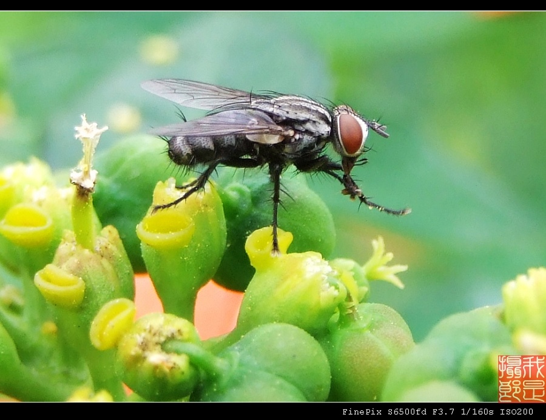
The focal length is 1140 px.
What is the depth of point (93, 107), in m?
0.05
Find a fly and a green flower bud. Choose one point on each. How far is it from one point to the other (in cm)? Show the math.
Fly: pixel (265, 137), depth ≈ 3.9 cm
Green flower bud: pixel (97, 292), depth ≈ 3.0 cm
Offset across the image ≈ 0.6 cm
Depth offset = 3.9 - 3.0 = 0.9 cm
Total distance = √(offset across the image² + depth offset²) = √(0.6² + 0.9²) = 1.1 cm
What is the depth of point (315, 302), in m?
0.03
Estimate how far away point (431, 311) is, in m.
0.05
